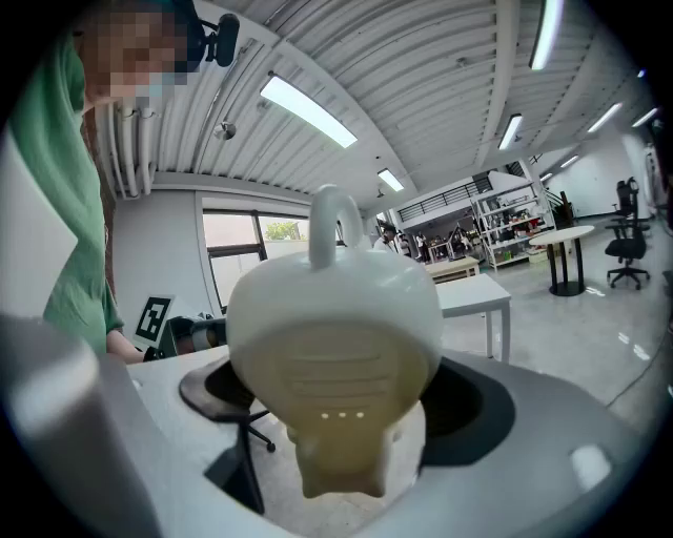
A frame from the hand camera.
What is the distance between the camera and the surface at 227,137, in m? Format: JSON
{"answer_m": 0.95}

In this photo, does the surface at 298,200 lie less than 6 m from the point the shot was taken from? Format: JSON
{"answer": true}

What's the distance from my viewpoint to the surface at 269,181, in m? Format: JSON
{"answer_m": 2.33}

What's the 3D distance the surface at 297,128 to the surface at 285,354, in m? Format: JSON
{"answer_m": 2.26}

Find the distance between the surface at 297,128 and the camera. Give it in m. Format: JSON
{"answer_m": 1.49}

